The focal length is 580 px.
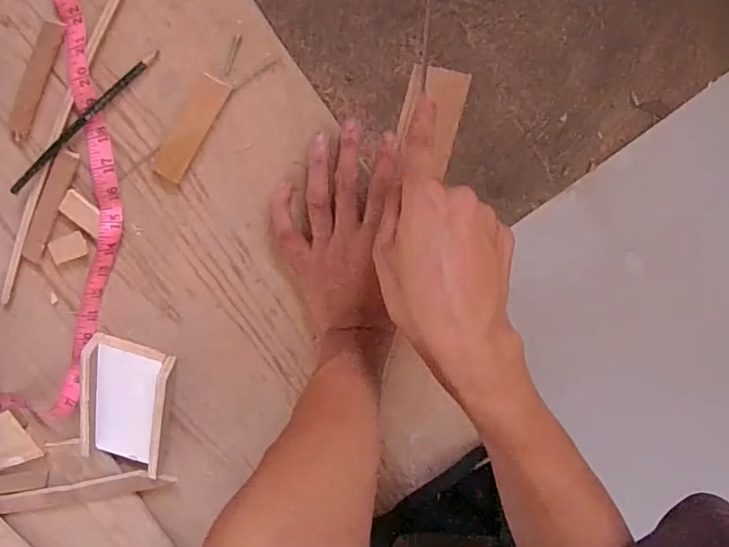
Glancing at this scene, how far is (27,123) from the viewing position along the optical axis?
403 mm

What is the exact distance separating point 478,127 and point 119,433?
2.975ft

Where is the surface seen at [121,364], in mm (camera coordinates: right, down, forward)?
(-214, 83, 478)

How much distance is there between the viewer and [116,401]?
0.50 meters

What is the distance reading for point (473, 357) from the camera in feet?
1.01

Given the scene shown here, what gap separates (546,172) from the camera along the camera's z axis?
1.18m

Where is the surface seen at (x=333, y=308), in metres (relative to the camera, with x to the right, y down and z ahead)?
(-0.024, 0.027, 0.443)

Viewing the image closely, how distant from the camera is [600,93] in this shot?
3.685 feet

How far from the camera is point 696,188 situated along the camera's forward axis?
42.62 inches

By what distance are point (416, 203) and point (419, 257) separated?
0.03 meters

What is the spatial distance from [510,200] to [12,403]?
3.279ft

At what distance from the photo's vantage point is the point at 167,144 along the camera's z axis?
423mm

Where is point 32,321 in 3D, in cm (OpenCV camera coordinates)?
(-31.0, 4.9, 47.9)

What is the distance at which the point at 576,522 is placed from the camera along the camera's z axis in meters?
0.32

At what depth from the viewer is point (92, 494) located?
544mm
